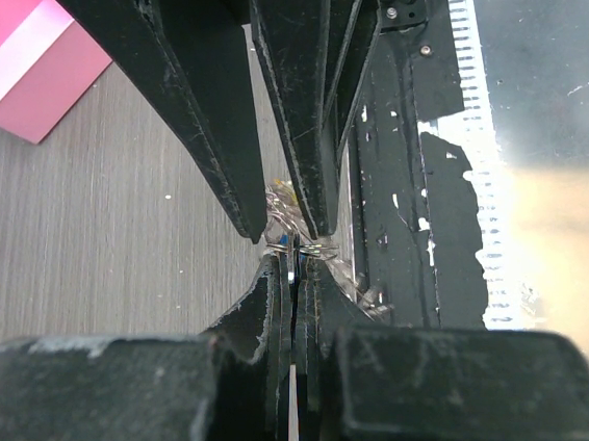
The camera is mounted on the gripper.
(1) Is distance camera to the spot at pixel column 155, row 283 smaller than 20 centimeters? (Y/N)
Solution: N.
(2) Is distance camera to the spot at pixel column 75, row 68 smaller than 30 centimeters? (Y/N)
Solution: N.
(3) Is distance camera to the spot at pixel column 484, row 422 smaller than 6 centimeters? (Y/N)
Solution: Y.
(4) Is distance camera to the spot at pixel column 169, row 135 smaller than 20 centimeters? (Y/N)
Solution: N.
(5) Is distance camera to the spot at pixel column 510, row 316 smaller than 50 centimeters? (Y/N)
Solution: Y.
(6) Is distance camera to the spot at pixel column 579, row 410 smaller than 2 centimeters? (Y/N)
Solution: N.
